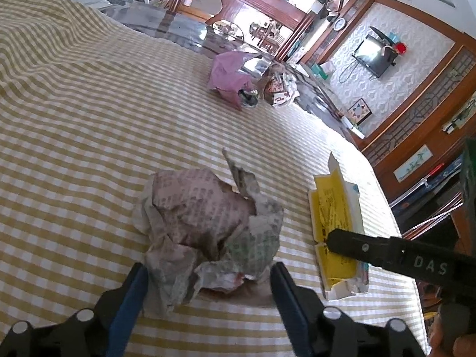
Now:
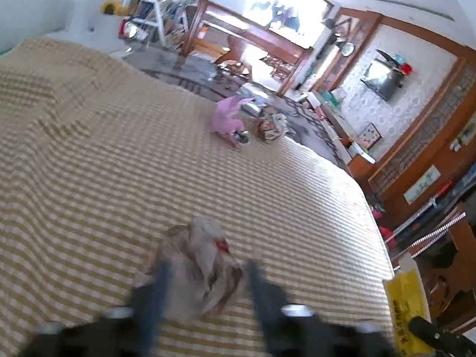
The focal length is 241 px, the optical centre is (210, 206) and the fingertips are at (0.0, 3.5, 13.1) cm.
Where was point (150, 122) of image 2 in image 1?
[131, 77]
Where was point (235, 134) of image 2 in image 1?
[240, 94]
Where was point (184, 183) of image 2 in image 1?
[177, 153]
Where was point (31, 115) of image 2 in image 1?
out of view
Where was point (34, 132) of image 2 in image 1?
out of view
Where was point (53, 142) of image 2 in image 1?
out of view
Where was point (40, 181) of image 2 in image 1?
out of view
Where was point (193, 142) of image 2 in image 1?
[187, 102]
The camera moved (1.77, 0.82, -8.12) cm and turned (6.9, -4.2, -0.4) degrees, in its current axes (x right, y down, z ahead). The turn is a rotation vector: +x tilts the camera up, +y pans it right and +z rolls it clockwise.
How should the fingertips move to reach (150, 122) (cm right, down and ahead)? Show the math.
Match in image 1: (131, 77)
Lens distortion: too large to triangulate
Estimated depth ≈ 31.8 cm
Right of the camera ≈ -8.4 cm
Down from the camera ≈ -11.8 cm
From the fingertips = (right, down, depth) - fingertips = (-8.4, -11.8, 31.8) - (0.0, 3.5, 13.1) = (-8.4, -15.3, 18.7) cm
Would closing now pinch that exact spot? no
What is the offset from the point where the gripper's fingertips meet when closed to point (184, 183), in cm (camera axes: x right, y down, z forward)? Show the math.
Match in image 1: (177, 153)
Lens distortion: small
Corrected for the turn = (177, 153) rotated by (-6.9, 4.2, 0.4) degrees = (196, 183)
Disparity in x = 196 - 184 = 12 px
Pixels from centre = 196 - 210 = -14 px
Depth = (focal length · move right - pixels from centre · move ahead) / disparity = (241 · 1.77 - (-14) · (-8.12)) / 12 = (426.57 - 113.68) / 12 = 312.89 / 12 = 26.1 cm
Right of the camera = (x - centre x) · depth / focal length = (184 - 210) · 26.1 / 241 = -2.8 cm
Down from the camera = (y - centre y) · depth / focal length = (183 - 206) · 26.1 / 241 = -2.5 cm
From the fingertips = (right, down, depth) - fingertips = (-2.8, -2.5, 26.1) - (0.0, 3.5, 13.1) = (-2.8, -6.0, 13.0) cm
Would closing now pinch that exact spot? no
